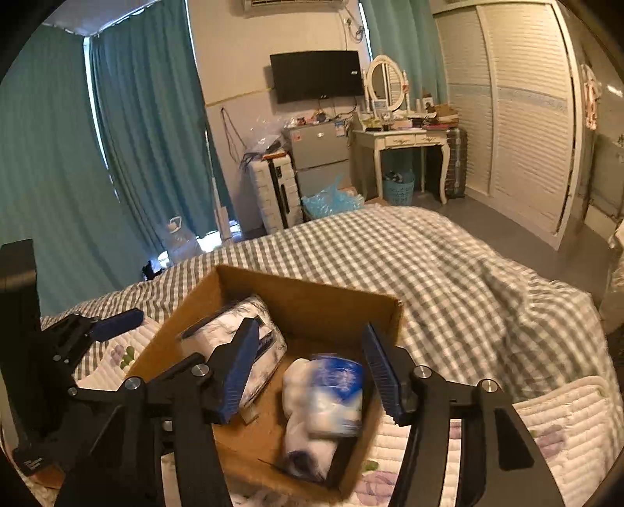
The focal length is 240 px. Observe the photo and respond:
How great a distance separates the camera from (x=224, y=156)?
1709 mm

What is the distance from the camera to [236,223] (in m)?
2.035

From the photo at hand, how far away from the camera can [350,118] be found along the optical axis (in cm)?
172.9

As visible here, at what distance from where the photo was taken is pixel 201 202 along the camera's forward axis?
73.81 inches

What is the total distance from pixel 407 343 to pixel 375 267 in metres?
0.140

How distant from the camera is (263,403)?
0.239 m

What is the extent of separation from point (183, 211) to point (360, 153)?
156.8 centimetres

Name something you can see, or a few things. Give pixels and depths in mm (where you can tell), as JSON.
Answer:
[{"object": "blue-and-white tissue pack", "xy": [335, 394], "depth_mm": 183}, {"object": "floral black-and-white tissue pack", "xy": [234, 332]}, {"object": "white dressing table", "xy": [401, 144], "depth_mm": 1575}, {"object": "small fridge", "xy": [316, 152], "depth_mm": 1529}, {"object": "grey checked blanket", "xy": [429, 254], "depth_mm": 379}, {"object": "bed stand teal curtains", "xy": [148, 137], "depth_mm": 1419}]

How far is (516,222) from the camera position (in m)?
1.525

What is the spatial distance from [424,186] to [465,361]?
7.511 ft

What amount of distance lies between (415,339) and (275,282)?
19.2cm

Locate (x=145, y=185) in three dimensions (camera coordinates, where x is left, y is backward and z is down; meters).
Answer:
(1.406, -1.614, -0.649)

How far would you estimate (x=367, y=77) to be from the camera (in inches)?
60.39

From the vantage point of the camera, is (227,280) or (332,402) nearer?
(332,402)

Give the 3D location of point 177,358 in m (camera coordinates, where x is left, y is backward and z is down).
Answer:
(0.149, -0.224, 0.107)

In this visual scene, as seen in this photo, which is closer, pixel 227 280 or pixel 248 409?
pixel 248 409

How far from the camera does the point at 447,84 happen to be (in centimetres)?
164.5

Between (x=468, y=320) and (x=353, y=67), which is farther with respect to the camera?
(x=353, y=67)
